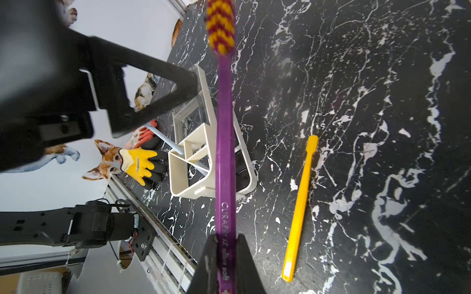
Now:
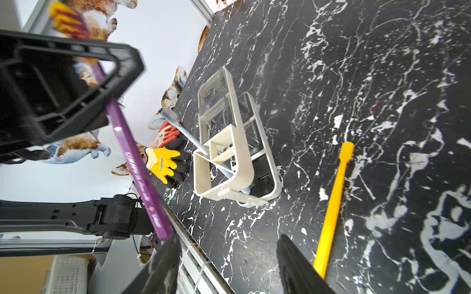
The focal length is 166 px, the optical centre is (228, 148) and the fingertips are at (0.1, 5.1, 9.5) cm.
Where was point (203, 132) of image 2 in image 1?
[179, 131]
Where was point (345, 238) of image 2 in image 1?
[313, 223]
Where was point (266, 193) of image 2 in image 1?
[242, 187]
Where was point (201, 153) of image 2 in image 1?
[175, 152]
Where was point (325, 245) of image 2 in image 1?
[296, 231]
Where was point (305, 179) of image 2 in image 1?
[277, 172]
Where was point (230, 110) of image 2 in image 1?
[204, 108]
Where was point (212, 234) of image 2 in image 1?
[193, 231]
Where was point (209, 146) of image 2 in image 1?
[184, 146]
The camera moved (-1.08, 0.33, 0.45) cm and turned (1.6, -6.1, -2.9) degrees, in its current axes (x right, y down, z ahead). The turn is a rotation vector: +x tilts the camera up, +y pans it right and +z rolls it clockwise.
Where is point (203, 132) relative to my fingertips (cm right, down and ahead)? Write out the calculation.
Same point in image 1: (179, 131)
Lens distortion: small
With the camera's turn undone = (179, 131) rotated by (-1.6, 6.1, 2.9) degrees = (199, 134)
Disparity in x = 199 - 203 = -4 px, too small to triangulate
Depth by eye: about 28.6 cm
Right of the camera: about -4.2 cm
Down from the camera: about -2.5 cm
From the fingertips = (right, down, depth) - fingertips = (-4.2, -2.5, 28.6) - (0.1, 5.1, 9.5) = (-4.3, -7.6, 19.1) cm
Between the fingers? no
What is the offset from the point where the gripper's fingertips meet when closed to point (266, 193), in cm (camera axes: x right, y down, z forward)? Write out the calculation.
Same point in image 1: (242, 187)
Lens distortion: small
With the camera's turn undone = (242, 187) rotated by (-1.6, 6.1, 2.9) degrees = (258, 194)
Disparity in x = 258 - 266 = -8 px, too small to triangulate
Depth by eye: about 26.6 cm
Right of the camera: about 6.1 cm
Down from the camera: about 6.7 cm
From the fingertips = (right, down, depth) - fingertips = (6.1, 6.7, 26.6) - (0.1, 5.1, 9.5) = (6.0, 1.6, 17.1) cm
Between the fingers? no
